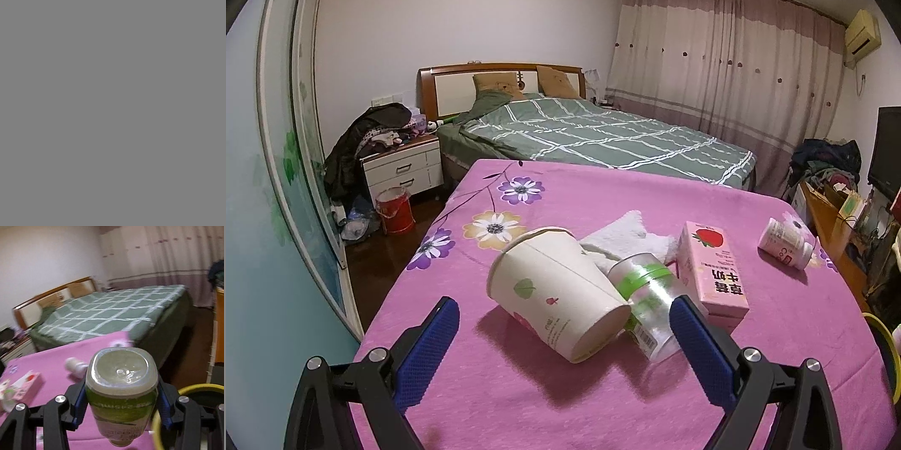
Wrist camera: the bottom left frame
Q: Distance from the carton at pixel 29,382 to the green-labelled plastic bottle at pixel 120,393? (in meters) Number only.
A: 0.41
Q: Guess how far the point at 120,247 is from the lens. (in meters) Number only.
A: 2.89
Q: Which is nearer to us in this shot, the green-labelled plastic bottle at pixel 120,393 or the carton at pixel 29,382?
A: green-labelled plastic bottle
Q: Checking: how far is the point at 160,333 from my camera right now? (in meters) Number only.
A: 1.07
